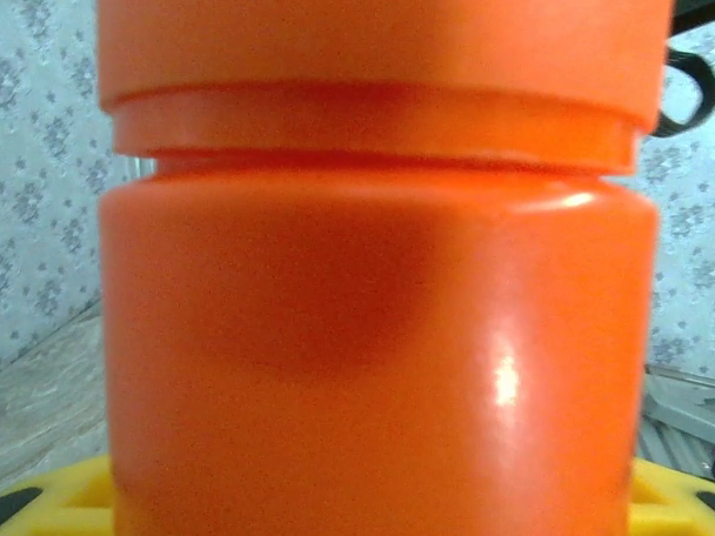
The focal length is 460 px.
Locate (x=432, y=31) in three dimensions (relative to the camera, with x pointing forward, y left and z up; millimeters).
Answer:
(42, -7, 22)

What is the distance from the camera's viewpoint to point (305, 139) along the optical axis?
4.5cm

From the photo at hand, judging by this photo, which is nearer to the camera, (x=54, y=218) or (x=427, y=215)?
(x=427, y=215)

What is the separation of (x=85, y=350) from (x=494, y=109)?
63.4 centimetres

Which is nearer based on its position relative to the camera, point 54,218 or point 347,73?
point 347,73

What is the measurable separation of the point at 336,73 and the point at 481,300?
1.01 inches

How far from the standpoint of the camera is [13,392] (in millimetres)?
492

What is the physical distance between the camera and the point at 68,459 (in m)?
0.430

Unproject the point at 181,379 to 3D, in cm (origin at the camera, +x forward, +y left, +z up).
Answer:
(4.9, 1.9, -1.2)

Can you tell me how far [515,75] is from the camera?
4.4 cm

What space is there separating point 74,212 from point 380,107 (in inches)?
26.80

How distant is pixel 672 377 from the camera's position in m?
0.672

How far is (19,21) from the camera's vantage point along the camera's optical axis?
18.95 inches

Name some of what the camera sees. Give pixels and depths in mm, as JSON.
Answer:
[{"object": "smooth orange bottle", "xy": [375, 341], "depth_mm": 45}]

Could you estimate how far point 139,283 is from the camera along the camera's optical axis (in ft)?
0.163

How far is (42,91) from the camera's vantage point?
52.4 centimetres

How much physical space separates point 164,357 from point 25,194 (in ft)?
1.987

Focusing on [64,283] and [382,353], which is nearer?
[382,353]
